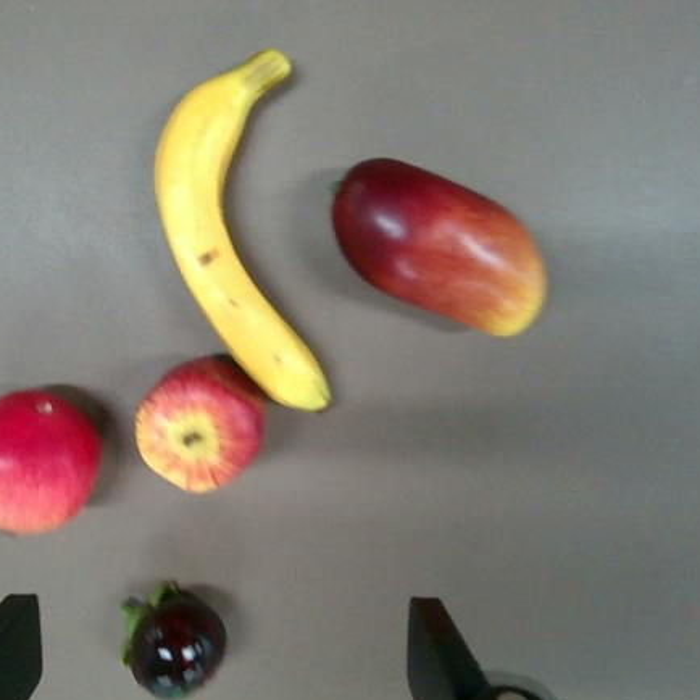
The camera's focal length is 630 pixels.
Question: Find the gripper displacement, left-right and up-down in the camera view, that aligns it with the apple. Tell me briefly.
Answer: It needs 2.1 cm to the left and 3.3 cm up.

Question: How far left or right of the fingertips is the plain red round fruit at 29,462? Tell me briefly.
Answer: Estimate: 11.2 cm to the left.

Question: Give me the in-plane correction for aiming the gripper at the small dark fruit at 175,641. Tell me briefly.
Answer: Translate 4.3 cm to the left and 10.3 cm down.

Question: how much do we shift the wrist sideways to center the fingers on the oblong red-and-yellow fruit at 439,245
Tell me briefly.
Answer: Something like 9.4 cm to the right.

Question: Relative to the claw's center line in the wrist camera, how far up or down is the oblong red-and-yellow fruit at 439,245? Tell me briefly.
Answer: Nudge it 12.1 cm up.

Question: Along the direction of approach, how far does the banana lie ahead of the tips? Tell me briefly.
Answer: 17.8 cm more.

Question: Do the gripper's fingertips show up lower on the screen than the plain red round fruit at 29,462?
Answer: Yes.

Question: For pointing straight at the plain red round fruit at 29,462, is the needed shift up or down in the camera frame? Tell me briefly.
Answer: Up, in the image.

